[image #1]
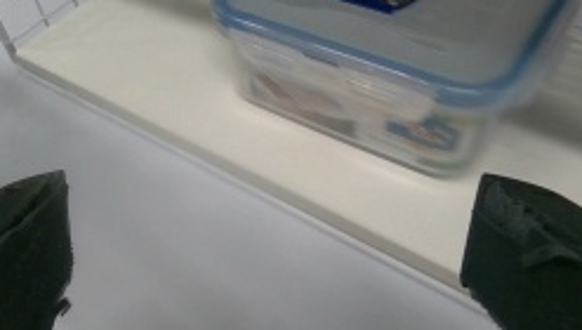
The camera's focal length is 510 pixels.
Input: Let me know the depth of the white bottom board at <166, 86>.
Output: Around 25.7 cm
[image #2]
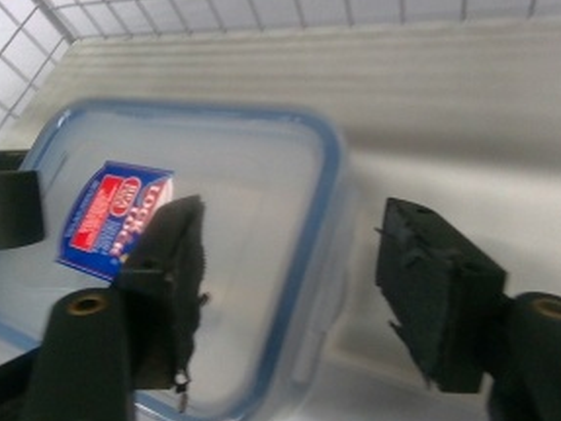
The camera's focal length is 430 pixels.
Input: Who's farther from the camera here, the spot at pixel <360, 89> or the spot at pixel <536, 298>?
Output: The spot at pixel <360, 89>
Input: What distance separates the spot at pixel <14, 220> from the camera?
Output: Around 12.0 cm
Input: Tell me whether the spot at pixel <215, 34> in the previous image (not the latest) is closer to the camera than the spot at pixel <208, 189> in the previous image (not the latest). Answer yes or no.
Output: No
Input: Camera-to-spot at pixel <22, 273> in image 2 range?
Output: Around 15.1 cm
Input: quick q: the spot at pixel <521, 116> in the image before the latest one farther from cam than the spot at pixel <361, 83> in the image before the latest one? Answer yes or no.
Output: Yes
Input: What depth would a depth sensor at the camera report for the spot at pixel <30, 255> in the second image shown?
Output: Around 15.2 cm
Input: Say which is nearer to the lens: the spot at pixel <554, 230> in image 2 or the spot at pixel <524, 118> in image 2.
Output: The spot at pixel <554, 230> in image 2
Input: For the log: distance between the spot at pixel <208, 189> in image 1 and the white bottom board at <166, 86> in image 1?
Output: Around 6.4 cm
